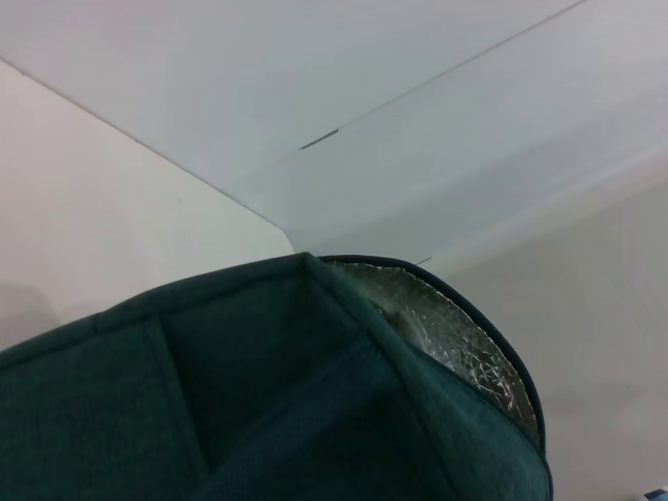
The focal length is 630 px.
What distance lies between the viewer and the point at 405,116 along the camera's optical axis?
67.1 centimetres

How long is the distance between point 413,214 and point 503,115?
26.3cm

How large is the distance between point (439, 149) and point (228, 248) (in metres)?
0.310

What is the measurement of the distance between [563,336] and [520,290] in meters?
0.142

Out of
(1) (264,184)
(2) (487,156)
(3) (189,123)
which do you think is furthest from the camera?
(2) (487,156)

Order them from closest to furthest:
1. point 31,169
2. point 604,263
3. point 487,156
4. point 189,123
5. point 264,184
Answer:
1. point 31,169
2. point 189,123
3. point 264,184
4. point 487,156
5. point 604,263

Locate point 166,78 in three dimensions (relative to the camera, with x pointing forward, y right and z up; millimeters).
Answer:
(469, -118, 128)

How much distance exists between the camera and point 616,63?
73.1 cm

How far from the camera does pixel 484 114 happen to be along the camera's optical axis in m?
0.734

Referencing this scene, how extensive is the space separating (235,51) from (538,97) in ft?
1.368

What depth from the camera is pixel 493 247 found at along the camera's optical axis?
1.431 meters

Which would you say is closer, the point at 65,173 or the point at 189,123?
the point at 65,173

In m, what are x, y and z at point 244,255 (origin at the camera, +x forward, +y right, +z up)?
(0.667, -0.087, -0.002)

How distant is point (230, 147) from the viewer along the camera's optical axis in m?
0.597

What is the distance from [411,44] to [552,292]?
3.555 ft

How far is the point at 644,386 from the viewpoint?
57.74 inches

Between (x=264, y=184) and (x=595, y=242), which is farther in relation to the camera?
(x=595, y=242)

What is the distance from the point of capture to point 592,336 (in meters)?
1.482

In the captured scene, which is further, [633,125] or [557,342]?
[557,342]

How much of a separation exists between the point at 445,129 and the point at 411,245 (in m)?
0.430

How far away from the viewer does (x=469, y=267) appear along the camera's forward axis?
1.521 meters

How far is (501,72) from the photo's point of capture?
655mm

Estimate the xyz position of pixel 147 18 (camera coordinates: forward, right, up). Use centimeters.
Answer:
(40.6, -11.4, 14.9)
